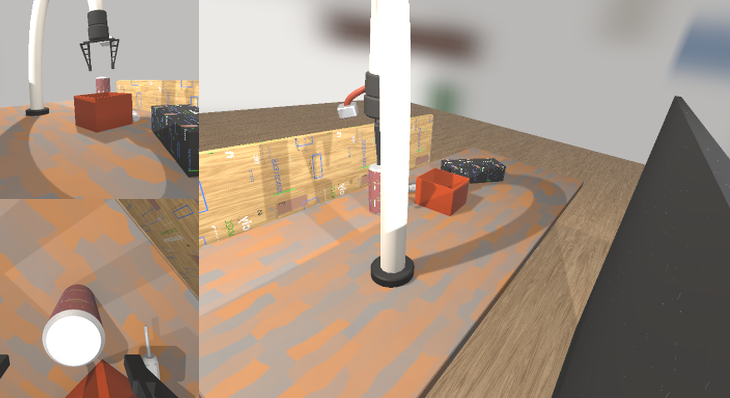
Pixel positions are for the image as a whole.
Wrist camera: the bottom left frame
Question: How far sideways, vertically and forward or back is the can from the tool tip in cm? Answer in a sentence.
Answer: Your fingertips get to the can if you move the hand 0.4 centimeters to the right, 1.0 centimeters up and 2.6 centimeters forward.

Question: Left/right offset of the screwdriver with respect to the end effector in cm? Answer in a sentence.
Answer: For the fingers to line up with the screwdriver, the hand should shift 11.7 centimeters to the right.

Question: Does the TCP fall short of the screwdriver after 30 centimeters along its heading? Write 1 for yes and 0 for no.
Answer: 0

